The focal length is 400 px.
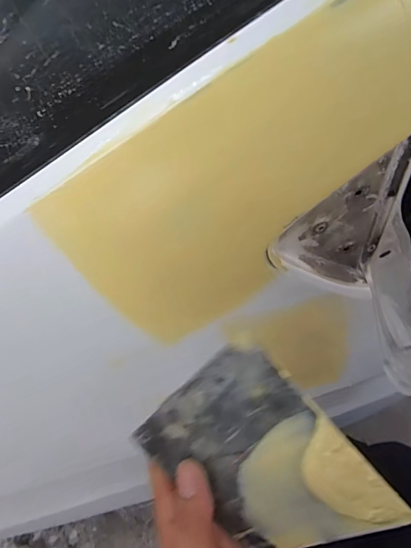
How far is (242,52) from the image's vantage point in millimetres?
265

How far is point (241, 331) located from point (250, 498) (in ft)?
0.558

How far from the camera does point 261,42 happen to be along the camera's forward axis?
0.263m

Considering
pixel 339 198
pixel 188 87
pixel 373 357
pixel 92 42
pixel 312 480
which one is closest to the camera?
pixel 312 480

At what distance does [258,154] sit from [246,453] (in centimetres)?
23.2

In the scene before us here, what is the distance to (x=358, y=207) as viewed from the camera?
369mm

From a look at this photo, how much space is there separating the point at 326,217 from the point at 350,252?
2.54 inches

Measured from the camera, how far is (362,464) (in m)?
0.213

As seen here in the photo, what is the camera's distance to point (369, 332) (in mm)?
478

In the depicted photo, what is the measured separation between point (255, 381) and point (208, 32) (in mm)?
240

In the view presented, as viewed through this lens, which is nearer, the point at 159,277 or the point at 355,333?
the point at 159,277

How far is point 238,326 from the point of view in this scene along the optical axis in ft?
1.282

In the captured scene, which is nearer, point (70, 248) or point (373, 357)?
point (70, 248)

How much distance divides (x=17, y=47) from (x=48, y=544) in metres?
1.430

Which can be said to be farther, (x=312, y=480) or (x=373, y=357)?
(x=373, y=357)

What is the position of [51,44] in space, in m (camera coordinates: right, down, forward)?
(-0.124, -0.185, 0.309)

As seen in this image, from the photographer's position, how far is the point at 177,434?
22.7 centimetres

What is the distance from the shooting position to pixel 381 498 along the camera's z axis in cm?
21.8

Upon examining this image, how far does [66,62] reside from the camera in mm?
302

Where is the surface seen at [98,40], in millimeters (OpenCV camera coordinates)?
(-83, -181, 298)

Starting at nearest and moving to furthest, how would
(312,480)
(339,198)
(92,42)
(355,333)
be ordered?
(312,480), (92,42), (339,198), (355,333)

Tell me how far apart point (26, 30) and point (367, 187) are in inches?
12.75

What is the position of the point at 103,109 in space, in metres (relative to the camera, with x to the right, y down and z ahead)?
(-0.075, -0.122, 0.288)
